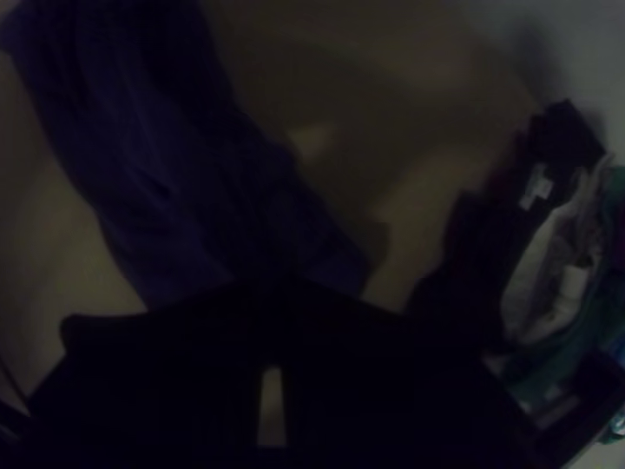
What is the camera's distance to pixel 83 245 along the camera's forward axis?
0.215 m

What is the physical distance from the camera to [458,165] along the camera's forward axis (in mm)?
277

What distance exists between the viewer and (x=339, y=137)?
0.259 metres

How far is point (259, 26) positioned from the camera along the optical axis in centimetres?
25.8

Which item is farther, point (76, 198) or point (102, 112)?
point (76, 198)

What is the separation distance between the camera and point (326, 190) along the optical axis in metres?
0.253

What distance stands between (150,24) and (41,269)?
0.858 ft

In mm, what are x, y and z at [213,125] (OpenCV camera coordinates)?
(-82, -90, 226)

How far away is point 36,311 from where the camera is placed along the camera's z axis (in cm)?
19.8

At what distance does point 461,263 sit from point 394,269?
6.0 centimetres

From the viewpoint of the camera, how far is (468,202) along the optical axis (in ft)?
0.901

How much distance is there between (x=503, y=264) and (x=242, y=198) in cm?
20.7

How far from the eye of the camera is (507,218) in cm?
19.7

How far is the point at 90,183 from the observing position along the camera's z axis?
205 millimetres

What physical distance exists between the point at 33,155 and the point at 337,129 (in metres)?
0.328

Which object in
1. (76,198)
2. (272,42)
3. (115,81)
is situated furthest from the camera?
(272,42)

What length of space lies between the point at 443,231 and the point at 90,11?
0.416 meters

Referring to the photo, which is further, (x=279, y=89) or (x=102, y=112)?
(x=279, y=89)

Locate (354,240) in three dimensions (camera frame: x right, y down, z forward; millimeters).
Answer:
(36, 5, 253)

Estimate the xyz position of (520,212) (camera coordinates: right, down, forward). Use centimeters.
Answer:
(16.3, -1.1, 19.1)

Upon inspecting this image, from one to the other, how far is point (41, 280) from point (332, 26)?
414mm

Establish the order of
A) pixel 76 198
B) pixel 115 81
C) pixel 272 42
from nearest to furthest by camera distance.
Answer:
pixel 115 81 → pixel 76 198 → pixel 272 42

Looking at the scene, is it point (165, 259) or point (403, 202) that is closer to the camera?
point (165, 259)
